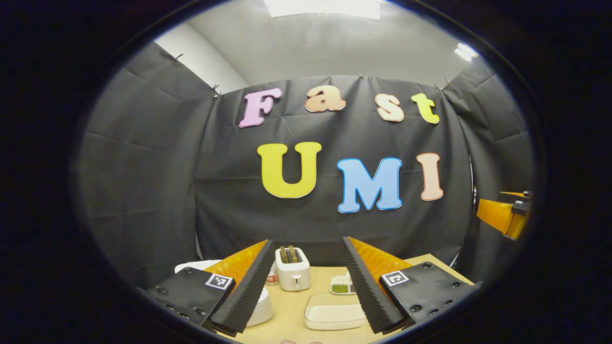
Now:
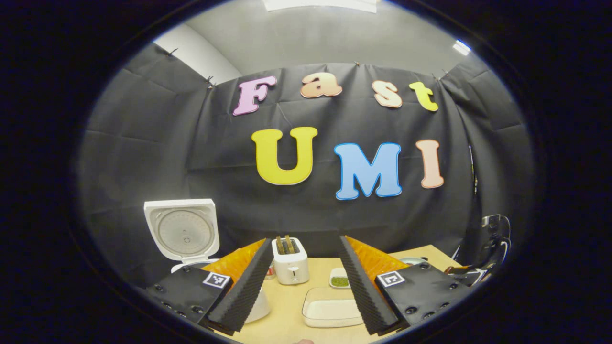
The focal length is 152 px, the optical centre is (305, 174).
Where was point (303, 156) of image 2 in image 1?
[307, 171]
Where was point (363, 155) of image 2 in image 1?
[365, 170]
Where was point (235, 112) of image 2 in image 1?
[241, 125]
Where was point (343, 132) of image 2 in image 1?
[346, 147]
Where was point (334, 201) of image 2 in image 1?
[337, 213]
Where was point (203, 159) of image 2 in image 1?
[209, 170]
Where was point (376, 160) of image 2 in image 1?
[377, 174]
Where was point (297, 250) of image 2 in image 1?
[300, 259]
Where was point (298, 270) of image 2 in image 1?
[301, 277]
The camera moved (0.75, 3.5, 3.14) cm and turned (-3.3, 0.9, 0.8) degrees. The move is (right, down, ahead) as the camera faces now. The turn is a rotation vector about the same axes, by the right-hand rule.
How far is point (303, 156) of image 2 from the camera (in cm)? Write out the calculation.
In image 1: (307, 171)
Lens distortion: small
With the camera's turn undone = (307, 171) rotated by (3.3, -0.9, -0.8) degrees = (305, 162)
Parallax in y = 162 - 156 = 6 px, too small to triangulate
Depth by eye: about 76.4 cm
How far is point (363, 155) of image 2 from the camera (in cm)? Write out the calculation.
In image 1: (365, 170)
Lens distortion: small
With the camera's turn undone = (365, 170) rotated by (3.3, -0.9, -0.8) degrees = (362, 160)
Parallax in y = 160 - 155 = 5 px, too small to triangulate
Depth by eye: about 72.8 cm
